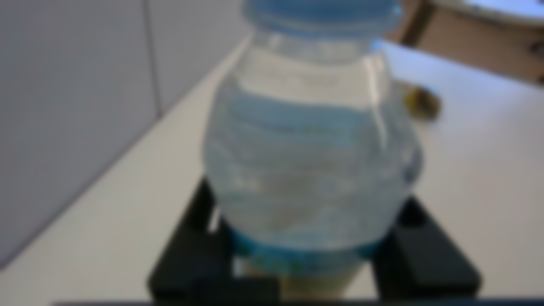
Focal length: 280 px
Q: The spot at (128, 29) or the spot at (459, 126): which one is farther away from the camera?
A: spot at (459, 126)
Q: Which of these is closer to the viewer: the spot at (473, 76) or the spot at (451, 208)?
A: spot at (451, 208)
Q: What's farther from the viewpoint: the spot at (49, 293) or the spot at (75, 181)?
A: spot at (75, 181)
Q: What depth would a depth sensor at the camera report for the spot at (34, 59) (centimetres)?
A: 13.0
